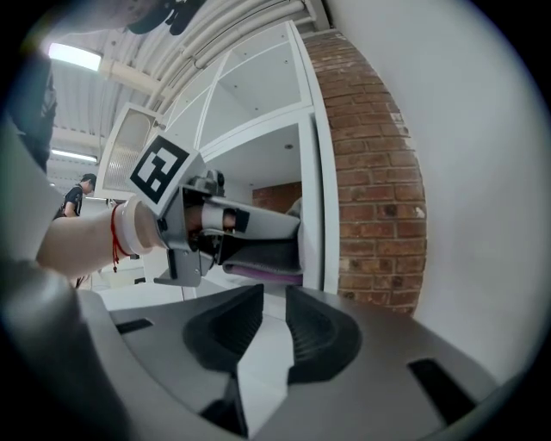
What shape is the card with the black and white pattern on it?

The patterned card is square.

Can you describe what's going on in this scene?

A gripper with two dark fingers points toward a white cabinet with open shelves, next to a strip of exposed red brick and a plain white wall. On the left, an arm wearing a red string bracelet reaches in beside a grey device with a black and white marker. Another person in dark clothes and a cap is in the background, under a ceiling with lights and white pipes.

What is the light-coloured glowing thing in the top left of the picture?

It is a long ceiling light.

Tell me how far into the scene the spot at 379,199 sits, measured from the camera. I need it in inches.

The depth is 13.9 inches.

